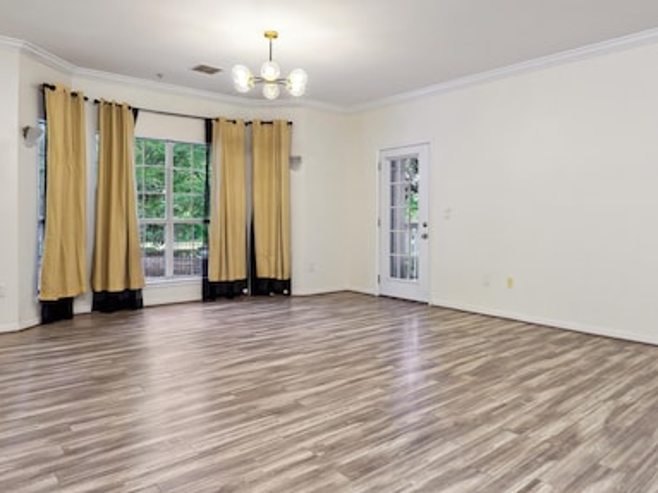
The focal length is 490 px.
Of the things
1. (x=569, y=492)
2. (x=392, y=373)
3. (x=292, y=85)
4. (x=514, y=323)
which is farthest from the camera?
(x=514, y=323)

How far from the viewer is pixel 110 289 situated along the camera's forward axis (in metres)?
5.96

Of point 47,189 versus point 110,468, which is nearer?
point 110,468

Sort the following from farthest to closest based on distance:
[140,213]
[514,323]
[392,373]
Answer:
[140,213] → [514,323] → [392,373]

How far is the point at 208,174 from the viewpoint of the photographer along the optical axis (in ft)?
22.3

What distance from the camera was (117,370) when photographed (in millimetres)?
3861

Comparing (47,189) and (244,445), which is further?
(47,189)

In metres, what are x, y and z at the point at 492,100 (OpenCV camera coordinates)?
(1.97, -1.75, 5.64)

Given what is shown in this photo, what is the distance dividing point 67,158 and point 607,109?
5679 mm

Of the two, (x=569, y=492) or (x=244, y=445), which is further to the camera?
(x=244, y=445)

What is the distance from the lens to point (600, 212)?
466 cm

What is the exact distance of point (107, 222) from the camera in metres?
5.93

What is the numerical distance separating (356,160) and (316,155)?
2.21 feet

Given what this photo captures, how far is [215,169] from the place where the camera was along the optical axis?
678 cm

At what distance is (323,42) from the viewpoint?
468 centimetres

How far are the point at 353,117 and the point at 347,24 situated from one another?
11.2 ft

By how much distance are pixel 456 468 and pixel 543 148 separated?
3956 millimetres

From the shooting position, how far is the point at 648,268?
14.2 ft

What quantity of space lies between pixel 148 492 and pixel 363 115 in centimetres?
631

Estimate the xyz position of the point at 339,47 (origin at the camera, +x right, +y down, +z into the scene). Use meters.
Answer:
(0.12, -2.00, 4.81)

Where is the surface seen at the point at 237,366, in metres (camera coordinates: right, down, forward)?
(-0.69, 0.93, 3.89)

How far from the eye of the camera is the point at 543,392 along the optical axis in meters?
3.20

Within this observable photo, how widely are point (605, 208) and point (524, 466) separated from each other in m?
3.28
